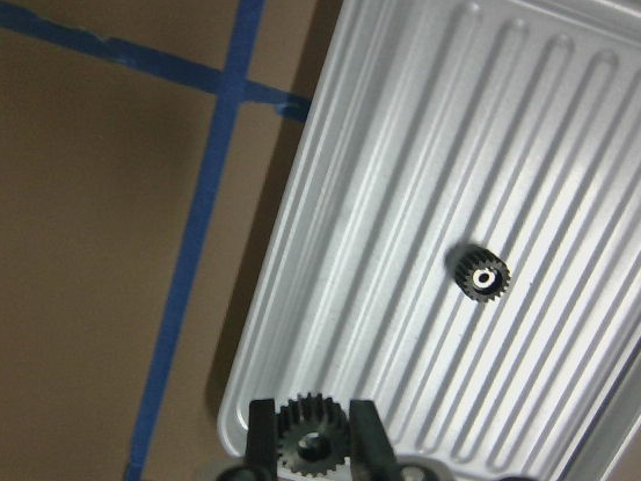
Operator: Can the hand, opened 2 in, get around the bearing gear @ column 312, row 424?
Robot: Yep
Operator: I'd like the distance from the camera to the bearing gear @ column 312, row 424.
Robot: ~144 mm
